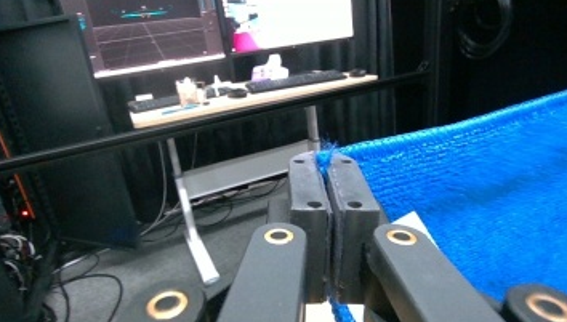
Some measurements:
1. Pick the nearer of the keyboard at pixel <293, 82> and the surface at <367, 23>.
The keyboard at pixel <293, 82>.
2. Next, the distance between the surface at <196, 220> and the keyboard at pixel <293, 82>. Answer in centimetres. Round it. Spell it out.
One hundred three centimetres.
3. Is the surface at <364, 21> nearer the camera than the surface at <69, 191>, or is it the reverse?
The surface at <69, 191>.
4. How far from the camera would you say the surface at <201, 282> is? Answer in centimetres. Round it. Spell it out.
One hundred forty-eight centimetres.
5. What is the direct line distance between the surface at <364, 21> and the surface at <201, 282>? Answer in centimetres. Round it. Spell it out.
One hundred ninety-four centimetres.
6. Say the depth of the surface at <260, 169>. Answer in centimetres. Round it. Spell it out.
One hundred eighty-four centimetres.
